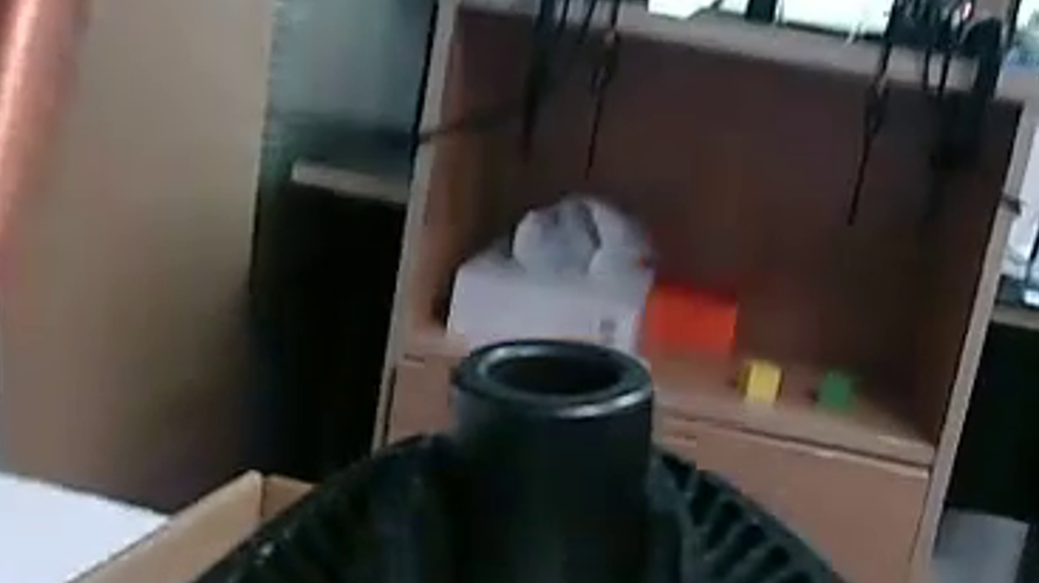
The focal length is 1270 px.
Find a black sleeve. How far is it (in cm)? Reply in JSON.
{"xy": [550, 558], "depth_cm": 12.7}
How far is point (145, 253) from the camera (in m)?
1.524
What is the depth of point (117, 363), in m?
1.512
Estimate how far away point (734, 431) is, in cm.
149.6
